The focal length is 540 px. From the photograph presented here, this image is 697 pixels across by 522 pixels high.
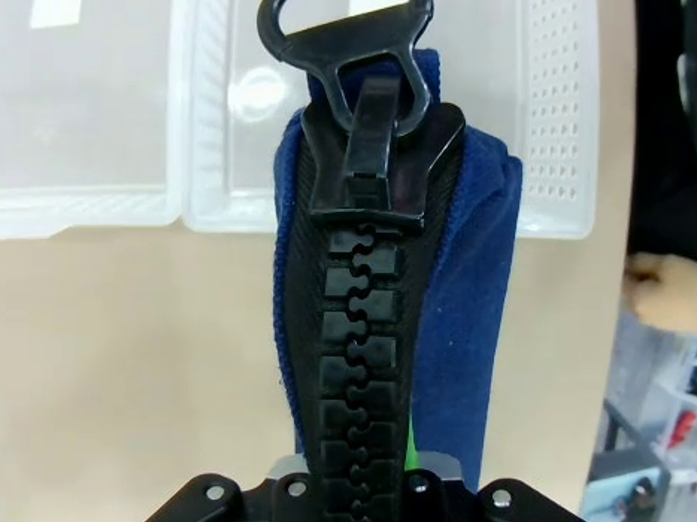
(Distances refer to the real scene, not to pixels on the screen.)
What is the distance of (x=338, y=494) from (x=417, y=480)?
0.023 metres

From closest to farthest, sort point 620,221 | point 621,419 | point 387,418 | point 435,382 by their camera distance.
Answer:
point 387,418
point 435,382
point 620,221
point 621,419

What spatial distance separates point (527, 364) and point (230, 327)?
20.5cm

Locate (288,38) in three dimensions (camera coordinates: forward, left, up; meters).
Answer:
(0.106, 0.013, 0.046)

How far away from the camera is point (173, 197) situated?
25.0 centimetres

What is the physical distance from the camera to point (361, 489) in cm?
8.7

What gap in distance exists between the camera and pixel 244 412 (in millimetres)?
349

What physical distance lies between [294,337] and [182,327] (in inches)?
10.07

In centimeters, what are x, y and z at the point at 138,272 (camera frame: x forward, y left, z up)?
(32.7, 13.3, -0.7)

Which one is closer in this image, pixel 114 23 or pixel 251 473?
pixel 114 23

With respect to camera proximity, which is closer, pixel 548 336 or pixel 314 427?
pixel 314 427

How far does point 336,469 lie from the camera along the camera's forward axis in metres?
0.087

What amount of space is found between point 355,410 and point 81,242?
29.3cm

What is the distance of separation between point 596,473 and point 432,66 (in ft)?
3.542

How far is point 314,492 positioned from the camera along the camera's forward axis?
94mm

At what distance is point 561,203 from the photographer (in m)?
0.290

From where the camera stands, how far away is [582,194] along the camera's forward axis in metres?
0.275

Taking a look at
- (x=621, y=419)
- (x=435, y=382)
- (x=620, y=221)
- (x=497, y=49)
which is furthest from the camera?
(x=621, y=419)

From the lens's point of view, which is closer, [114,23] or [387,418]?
[387,418]

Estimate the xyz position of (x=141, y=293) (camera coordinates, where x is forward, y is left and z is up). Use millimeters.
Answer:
(329, 132, -20)

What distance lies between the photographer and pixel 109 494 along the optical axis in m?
0.349

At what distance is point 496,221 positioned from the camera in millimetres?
135
